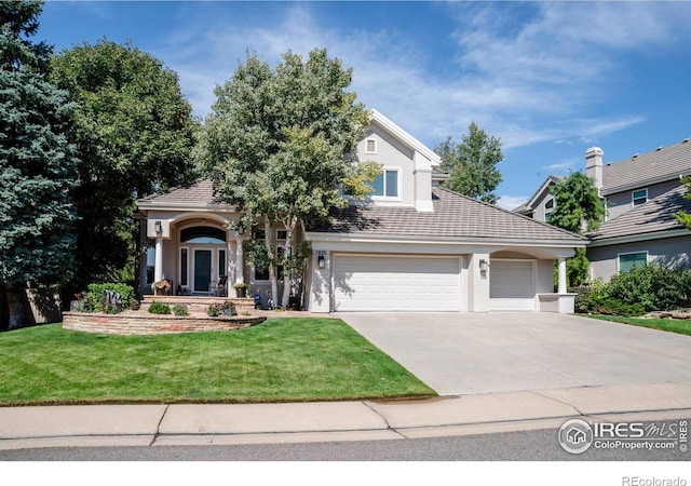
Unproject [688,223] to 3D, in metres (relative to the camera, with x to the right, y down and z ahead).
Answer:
(12.32, -0.72, 19.38)

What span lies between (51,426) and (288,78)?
13567mm

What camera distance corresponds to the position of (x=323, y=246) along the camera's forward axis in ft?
62.3

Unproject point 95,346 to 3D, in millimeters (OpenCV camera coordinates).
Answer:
(-5741, 2368, 12383)

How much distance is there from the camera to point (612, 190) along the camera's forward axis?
28938mm

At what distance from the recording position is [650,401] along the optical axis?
8.63m

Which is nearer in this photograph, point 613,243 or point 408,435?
point 408,435

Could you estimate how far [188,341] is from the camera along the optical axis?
12602mm

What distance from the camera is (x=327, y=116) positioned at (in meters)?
18.9

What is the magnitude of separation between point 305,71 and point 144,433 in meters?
14.5

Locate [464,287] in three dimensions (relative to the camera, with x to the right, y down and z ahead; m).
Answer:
(4.52, 1.70, 20.42)

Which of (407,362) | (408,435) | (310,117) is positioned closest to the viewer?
(408,435)

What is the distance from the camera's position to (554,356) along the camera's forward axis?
39.4ft

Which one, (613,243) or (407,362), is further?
(613,243)

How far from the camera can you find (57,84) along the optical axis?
19906 mm

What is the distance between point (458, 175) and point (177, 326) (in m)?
33.6

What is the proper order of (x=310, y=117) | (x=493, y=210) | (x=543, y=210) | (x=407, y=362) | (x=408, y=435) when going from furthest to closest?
(x=543, y=210) > (x=493, y=210) > (x=310, y=117) > (x=407, y=362) > (x=408, y=435)

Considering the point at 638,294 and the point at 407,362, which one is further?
the point at 638,294

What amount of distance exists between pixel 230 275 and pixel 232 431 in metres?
13.3

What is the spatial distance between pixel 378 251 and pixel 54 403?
41.4 ft

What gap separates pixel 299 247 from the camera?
19.1 meters

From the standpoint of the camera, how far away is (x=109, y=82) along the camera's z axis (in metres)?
21.7

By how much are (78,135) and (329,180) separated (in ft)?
29.7
